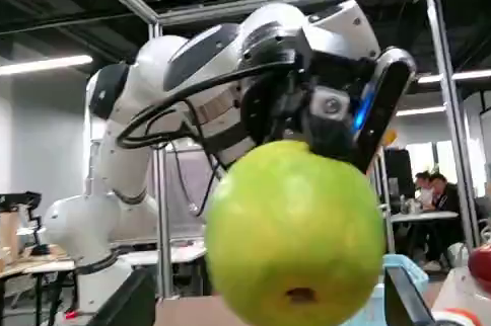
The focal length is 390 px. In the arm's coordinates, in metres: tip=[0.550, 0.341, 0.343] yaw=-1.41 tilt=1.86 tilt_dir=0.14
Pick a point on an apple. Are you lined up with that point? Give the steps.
Apple: at (296, 243)
Where the gripper would land if it went straight down: (273, 268)
Error right in the picture ≈ 0.010 m
Error up in the picture ≈ -0.014 m, after correcting for the viewing angle (in raw pixels, the point is above the landing spot)
Picture right, in the arm's axes = (cos(yaw), sin(yaw)) = (cos(-1.41), sin(-1.41)) = (0.160, -0.987)
Picture up, in the arm's axes = (-sin(yaw), cos(yaw)) = (0.987, 0.160)
Move = error right * picture right + error up * picture up = 0.010 * (0.160, -0.987) + (-0.014) * (0.987, 0.160) = (-0.012, -0.012) m
Goal = tip + move = (0.550, 0.341) + (-0.012, -0.012) = (0.538, 0.329) m
Distance to move = sqrt((-0.012)^2 + (-0.012)^2) = 0.017 m
Lined up (within 0.02 m)? 0.017 < 0.02, so yes
